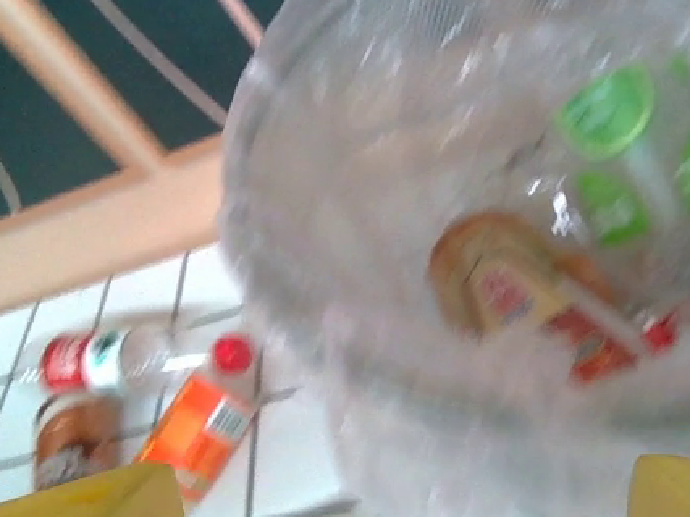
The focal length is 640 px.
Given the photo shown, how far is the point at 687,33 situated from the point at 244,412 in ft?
1.24

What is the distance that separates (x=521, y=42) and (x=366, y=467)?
0.24 meters

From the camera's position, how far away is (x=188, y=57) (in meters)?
0.53

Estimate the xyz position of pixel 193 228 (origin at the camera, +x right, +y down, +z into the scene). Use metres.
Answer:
(-0.156, -0.031, 0.674)

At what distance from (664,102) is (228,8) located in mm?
342

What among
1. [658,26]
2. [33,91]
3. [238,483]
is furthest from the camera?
[33,91]

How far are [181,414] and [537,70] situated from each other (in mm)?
338

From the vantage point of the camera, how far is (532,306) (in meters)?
0.25

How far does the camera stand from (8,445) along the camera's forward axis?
24.56 inches

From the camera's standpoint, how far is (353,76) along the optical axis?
0.953 feet

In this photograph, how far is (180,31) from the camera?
51.1 cm

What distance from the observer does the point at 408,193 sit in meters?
0.34

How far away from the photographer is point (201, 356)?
0.57m

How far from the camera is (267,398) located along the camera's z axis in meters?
0.53

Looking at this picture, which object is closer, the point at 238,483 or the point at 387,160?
the point at 387,160

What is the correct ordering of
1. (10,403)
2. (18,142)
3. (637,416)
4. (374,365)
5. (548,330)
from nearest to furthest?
1. (637,416)
2. (374,365)
3. (548,330)
4. (18,142)
5. (10,403)

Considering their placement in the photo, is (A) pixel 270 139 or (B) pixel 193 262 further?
(B) pixel 193 262

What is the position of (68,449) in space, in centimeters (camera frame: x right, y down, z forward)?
(-21.3, 14.9, 50.8)

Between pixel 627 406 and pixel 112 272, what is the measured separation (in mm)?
670

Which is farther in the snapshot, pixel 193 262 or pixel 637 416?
pixel 193 262

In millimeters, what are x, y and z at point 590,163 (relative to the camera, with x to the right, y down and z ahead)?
(118, -45, 299)

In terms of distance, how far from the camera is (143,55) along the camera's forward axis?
1.726 feet

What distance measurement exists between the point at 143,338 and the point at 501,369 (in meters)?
0.47
